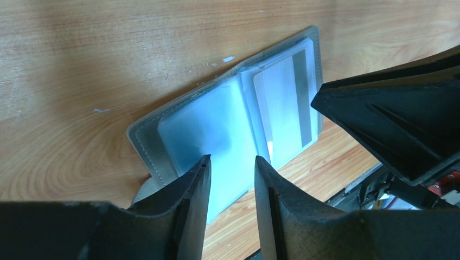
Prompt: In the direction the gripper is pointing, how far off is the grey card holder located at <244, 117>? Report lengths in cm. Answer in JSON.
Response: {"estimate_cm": 3.2}

